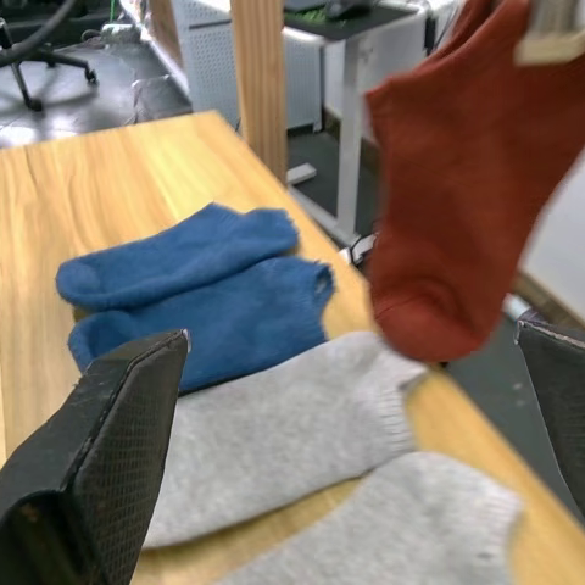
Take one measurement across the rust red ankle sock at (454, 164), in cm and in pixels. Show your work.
Real span ≈ 17.3 cm
Edges: (375, 319), (527, 24)
Apparent span = √((527 - 375)² + (319 - 24)²) = 332 px
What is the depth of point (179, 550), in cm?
21.7
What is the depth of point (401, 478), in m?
0.237
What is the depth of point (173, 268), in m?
0.349
